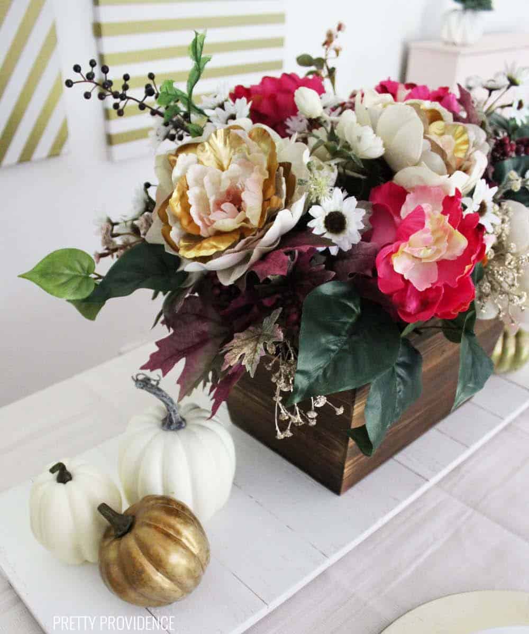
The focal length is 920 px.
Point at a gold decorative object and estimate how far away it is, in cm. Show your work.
Pixel: (152, 551)
Endpoints: (114, 593), (190, 510)
Size in pixels = √((190 − 114)² + (593 − 510)²) = 113 px
Physical size ≈ 8.8 cm
Depth = focal length × physical size / size in pixels = 920 × 8.8 / 113 = 71.6 cm
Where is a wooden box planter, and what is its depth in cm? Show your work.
Pixel: (332, 429)
Endpoints: (264, 443), (490, 352)
Size in pixels = √((490 − 264)² + (443 − 352)²) = 244 px
Physical size ≈ 23.0 cm
Depth = focal length × physical size / size in pixels = 920 × 23.0 / 244 = 86.7 cm
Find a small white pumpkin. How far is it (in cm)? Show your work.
Pixel: (177, 455)
Endpoints: (134, 379), (225, 502)
Size in pixels = √((225 − 134)² + (502 − 379)²) = 153 px
Physical size ≈ 13.0 cm
Depth = focal length × physical size / size in pixels = 920 × 13.0 / 153 = 78.2 cm
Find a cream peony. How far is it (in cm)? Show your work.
Pixel: (228, 198)
Endpoints: (166, 248), (297, 142)
Size in pixels = √((297 − 166)² + (248 − 142)²) = 169 px
Physical size ≈ 13.1 cm
Depth = focal length × physical size / size in pixels = 920 × 13.1 / 169 = 71.3 cm
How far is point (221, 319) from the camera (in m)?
0.759
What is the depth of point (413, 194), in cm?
73.4
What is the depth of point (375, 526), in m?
0.823
